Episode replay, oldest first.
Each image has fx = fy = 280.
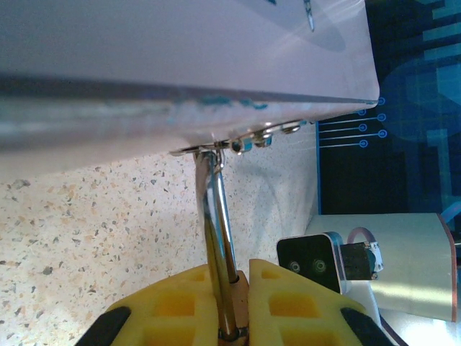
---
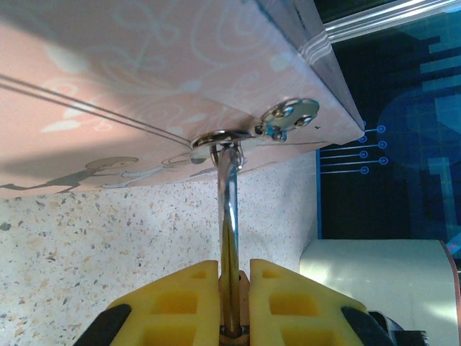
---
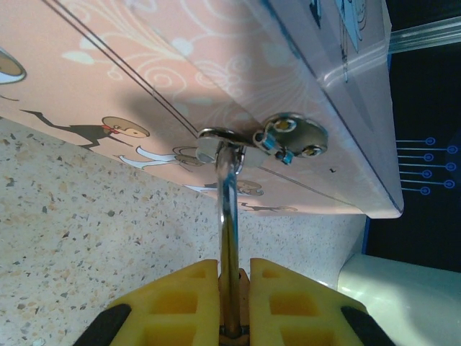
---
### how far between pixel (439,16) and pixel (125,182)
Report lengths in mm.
780

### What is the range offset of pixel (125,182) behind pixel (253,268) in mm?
69

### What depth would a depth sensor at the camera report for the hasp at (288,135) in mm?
71

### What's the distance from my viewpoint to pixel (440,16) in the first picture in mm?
580

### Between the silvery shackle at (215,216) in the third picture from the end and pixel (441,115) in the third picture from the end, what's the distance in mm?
663

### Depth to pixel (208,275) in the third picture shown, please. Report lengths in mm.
77

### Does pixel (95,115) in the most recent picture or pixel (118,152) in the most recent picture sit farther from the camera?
pixel (118,152) in the most recent picture

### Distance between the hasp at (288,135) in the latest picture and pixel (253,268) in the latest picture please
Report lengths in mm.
40

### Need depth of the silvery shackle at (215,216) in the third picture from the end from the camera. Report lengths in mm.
76

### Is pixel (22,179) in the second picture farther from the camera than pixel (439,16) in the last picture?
no

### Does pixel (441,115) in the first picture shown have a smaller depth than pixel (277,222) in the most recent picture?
no

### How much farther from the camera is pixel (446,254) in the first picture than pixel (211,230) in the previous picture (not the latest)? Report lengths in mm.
127

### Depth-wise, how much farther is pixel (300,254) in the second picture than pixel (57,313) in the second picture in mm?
332

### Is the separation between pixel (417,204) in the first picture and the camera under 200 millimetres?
no

